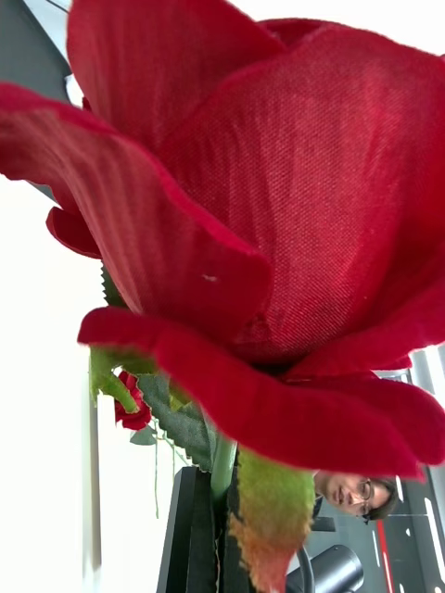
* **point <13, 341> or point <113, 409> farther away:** Point <113, 409>.
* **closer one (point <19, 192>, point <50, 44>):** Point <19, 192>.
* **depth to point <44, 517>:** 41.7 cm.
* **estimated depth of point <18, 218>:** 43.8 cm.
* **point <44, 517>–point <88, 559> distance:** 12.1 cm.
